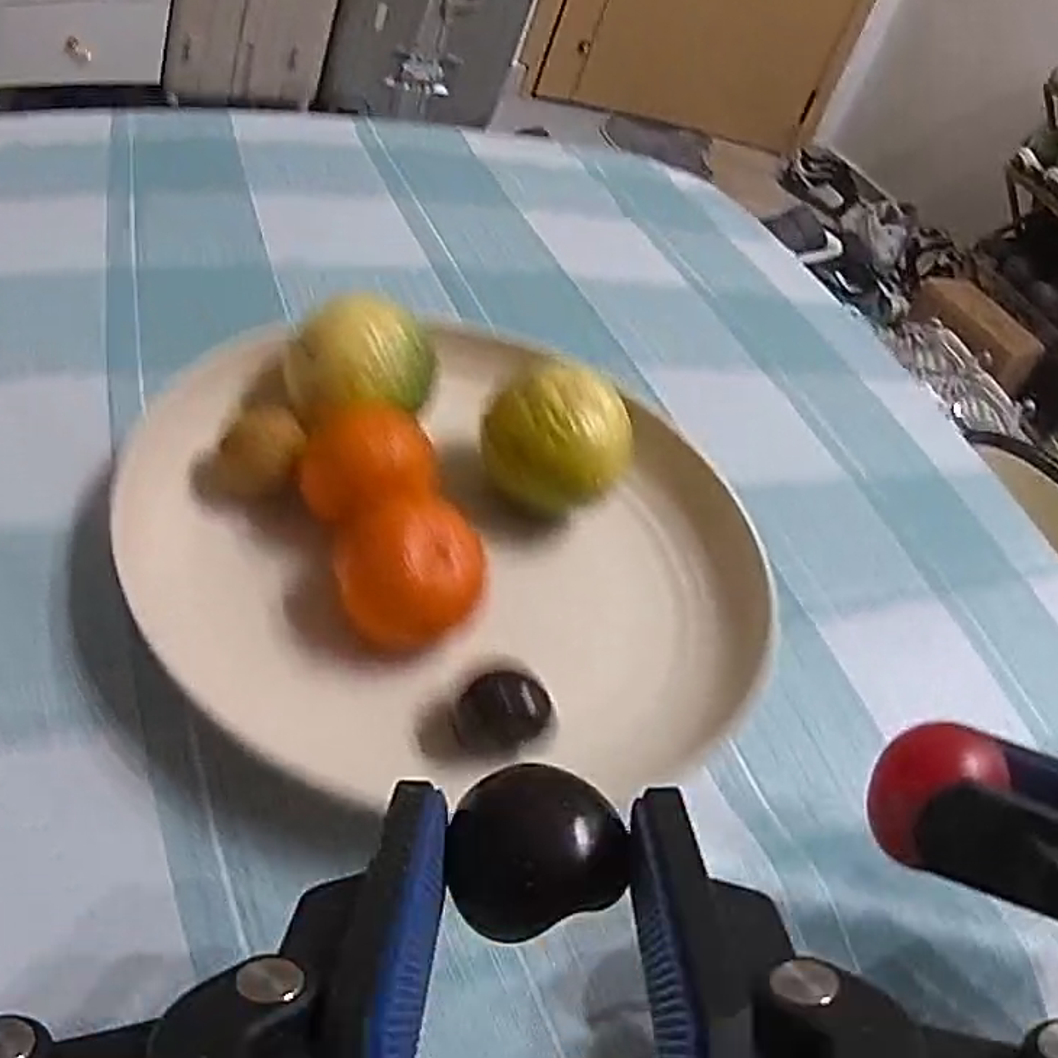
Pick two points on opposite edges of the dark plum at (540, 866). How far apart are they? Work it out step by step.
Physical size: about 2.3 cm
Edge pixels: (502, 770), (562, 921)
Apparent size = sqrt((562 - 502)^2 + (921 - 770)^2) = 162 px
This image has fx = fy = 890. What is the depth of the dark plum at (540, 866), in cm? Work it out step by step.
Depth = focal length * physical size / apparent size = 890 * 2.3 / 162 = 12.6 cm
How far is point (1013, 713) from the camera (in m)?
0.317
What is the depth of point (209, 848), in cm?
19.6
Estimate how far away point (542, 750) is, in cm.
24.0
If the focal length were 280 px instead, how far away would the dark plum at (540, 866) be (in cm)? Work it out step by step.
Depth = focal length * physical size / apparent size = 280 * 2.3 / 162 = 4.0 cm
